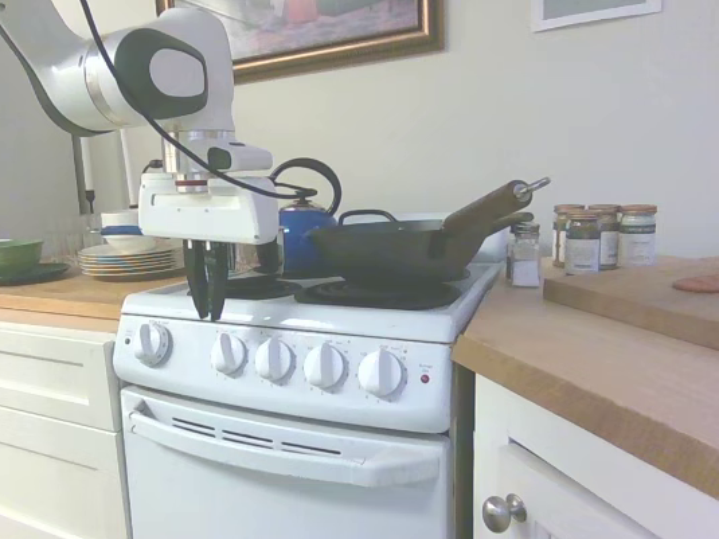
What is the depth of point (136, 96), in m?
0.501
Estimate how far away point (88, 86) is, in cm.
51.8
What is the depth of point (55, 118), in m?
0.575
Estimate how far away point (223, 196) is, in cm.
59.8
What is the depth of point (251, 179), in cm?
57.0
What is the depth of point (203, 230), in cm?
61.9
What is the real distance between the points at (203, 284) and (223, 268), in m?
0.037
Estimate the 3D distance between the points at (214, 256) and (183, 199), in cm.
7.8
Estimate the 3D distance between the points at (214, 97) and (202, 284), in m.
0.221
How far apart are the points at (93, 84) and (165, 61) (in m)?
0.073
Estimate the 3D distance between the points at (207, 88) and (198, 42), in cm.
5.2
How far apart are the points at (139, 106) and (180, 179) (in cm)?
12.0
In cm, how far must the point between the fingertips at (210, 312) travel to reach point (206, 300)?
1.6
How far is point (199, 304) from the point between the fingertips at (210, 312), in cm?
1.8
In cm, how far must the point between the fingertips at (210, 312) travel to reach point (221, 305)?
1.8
